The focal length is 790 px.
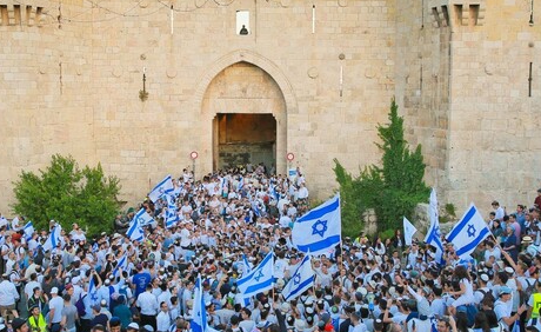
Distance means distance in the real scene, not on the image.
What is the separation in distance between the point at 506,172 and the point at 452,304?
1160 cm

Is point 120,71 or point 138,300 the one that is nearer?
point 138,300

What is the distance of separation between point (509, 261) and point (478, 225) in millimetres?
1136

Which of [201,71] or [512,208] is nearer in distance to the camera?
[512,208]

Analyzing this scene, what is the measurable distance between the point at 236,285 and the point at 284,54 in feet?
48.1

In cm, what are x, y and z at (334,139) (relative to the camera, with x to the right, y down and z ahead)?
(210, -87, 2587)

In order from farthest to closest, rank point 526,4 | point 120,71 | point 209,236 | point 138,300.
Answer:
point 120,71
point 526,4
point 209,236
point 138,300

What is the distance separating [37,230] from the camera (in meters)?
20.8

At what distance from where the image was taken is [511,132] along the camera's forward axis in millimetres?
21485

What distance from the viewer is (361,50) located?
25590 millimetres

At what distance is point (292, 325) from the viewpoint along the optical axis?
10.6 meters

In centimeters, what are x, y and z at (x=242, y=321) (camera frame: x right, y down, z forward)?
(-37, 207, 1042)

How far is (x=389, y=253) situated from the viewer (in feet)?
60.7

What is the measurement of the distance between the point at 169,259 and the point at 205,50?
11.9 m

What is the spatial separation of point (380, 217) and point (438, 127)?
301cm

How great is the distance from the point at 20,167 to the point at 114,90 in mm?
4459

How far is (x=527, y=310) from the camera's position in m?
11.0

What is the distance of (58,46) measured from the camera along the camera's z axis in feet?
78.4

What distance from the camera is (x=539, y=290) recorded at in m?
10.8

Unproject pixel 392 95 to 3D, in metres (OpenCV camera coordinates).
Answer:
(3.93, -2.26, 25.52)

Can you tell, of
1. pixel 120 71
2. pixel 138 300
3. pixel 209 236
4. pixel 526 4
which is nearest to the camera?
pixel 138 300

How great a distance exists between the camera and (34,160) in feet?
75.9

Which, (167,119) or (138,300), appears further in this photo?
(167,119)
